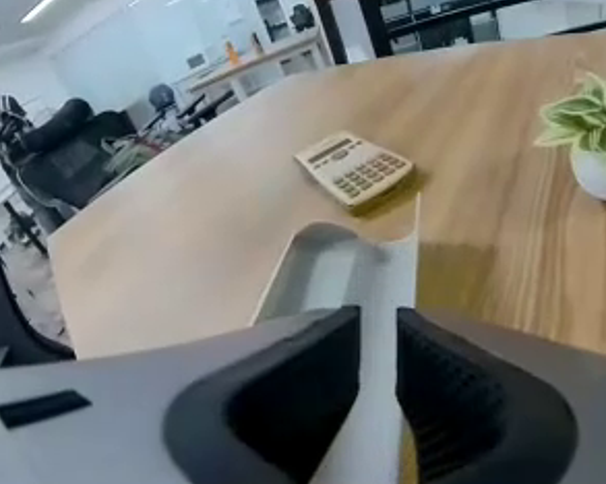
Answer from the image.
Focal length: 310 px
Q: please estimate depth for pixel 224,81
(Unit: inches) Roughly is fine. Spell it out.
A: seventy-eight inches
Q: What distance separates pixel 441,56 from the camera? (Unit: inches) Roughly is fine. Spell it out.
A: twenty inches
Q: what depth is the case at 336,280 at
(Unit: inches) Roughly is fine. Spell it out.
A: nine inches
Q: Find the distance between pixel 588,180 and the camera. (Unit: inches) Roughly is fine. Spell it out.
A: six inches
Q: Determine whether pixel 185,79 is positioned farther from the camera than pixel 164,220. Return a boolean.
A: true
